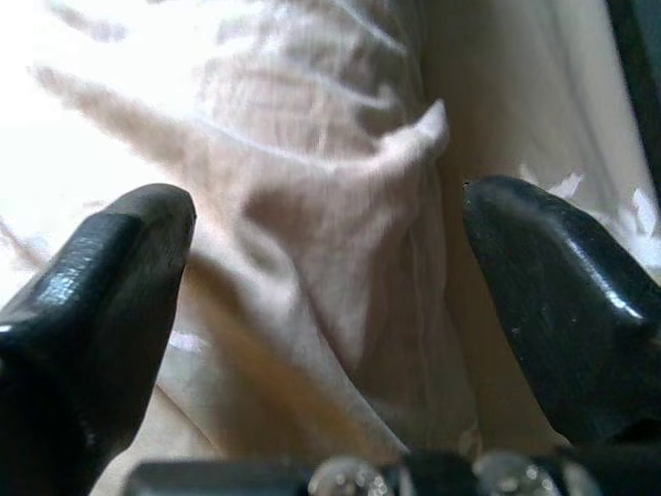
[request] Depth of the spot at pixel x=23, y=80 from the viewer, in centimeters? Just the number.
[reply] 14.2
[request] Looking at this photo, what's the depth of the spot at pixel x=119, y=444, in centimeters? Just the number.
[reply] 6.7
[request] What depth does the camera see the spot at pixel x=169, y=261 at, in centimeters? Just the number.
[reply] 8.5
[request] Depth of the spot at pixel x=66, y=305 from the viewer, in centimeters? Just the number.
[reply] 5.6
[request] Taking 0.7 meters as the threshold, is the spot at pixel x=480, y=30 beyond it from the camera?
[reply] No
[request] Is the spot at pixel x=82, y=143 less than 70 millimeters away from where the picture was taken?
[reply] No
